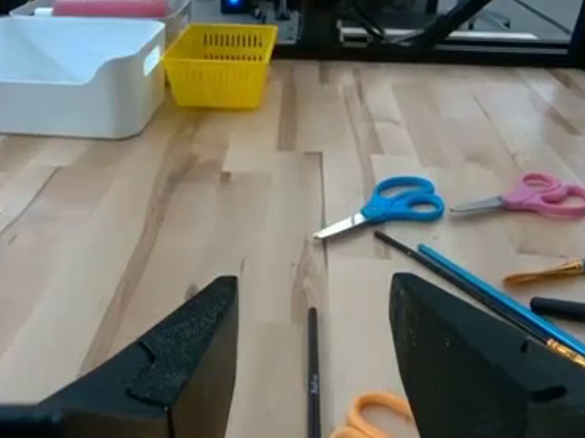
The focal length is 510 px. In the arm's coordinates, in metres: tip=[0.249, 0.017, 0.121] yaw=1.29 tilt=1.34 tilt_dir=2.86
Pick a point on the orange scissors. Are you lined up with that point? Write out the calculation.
Orange scissors: at (358, 435)
Spot straight below the gripper: below the picture
Offset right in the picture ≈ 0.029 m
Offset up in the picture ≈ 0.057 m
Picture right, in the arm's axes = (cos(yaw), sin(yaw)) = (cos(1.29), sin(1.29)) = (0.277, 0.961)
Picture up, in the arm's axes = (-sin(yaw), cos(yaw)) = (-0.961, 0.277)
Move = offset right · picture right + offset up · picture up = 0.029 · (0.277, 0.961) + 0.057 · (-0.961, 0.277) = (-0.047, 0.044) m
Target = tip + move = (0.249, 0.017) + (-0.047, 0.044) = (0.202, 0.061) m
Distance to move = √((-0.047)² + 0.044²) = 0.064 m
Lined up (within 0.02 m)? 0.064 ≥ 0.02, so no
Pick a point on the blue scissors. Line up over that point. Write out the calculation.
Blue scissors: at (403, 206)
Spot straight below the gripper: below the picture
Offset right in the picture ≈ 0.092 m
Offset up in the picture ≈ 0.251 m
Picture right, in the arm's axes = (cos(yaw), sin(yaw)) = (cos(1.29), sin(1.29)) = (0.277, 0.961)
Picture up, in the arm's axes = (-sin(yaw), cos(yaw)) = (-0.961, 0.277)
Move = offset right · picture right + offset up · picture up = 0.092 · (0.277, 0.961) + 0.251 · (-0.961, 0.277) = (-0.216, 0.158) m
Target = tip + move = (0.249, 0.017) + (-0.216, 0.158) = (0.033, 0.175) m
Distance to move = √((-0.216)² + 0.158²) = 0.268 m
Lined up to begin with (within 0.02 m)? 0.268 ≥ 0.02, so no
